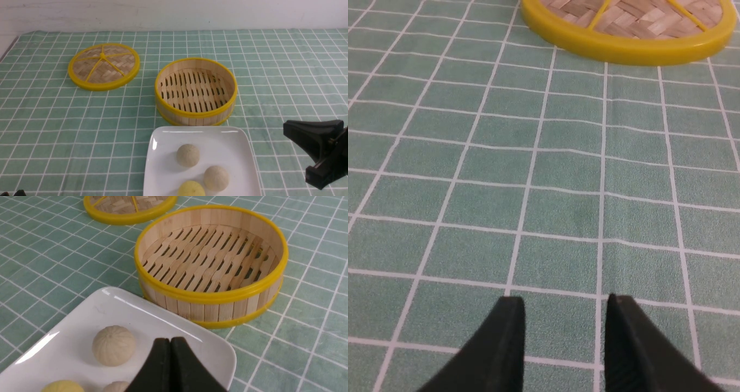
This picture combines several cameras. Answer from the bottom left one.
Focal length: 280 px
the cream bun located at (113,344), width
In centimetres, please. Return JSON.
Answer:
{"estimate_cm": 5}
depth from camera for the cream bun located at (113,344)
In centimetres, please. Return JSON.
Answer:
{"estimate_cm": 33}
